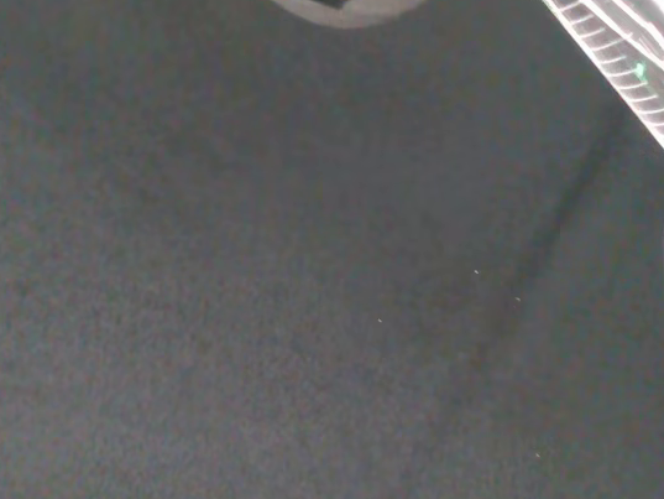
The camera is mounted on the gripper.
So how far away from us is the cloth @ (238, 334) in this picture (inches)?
~10.8in.
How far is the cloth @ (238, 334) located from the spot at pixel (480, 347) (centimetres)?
~9.0cm.
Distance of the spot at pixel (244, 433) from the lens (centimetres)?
~28.1cm.
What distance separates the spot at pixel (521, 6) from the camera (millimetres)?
~264mm.
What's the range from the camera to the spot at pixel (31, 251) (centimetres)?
~26.5cm.
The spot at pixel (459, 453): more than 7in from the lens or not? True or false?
True.
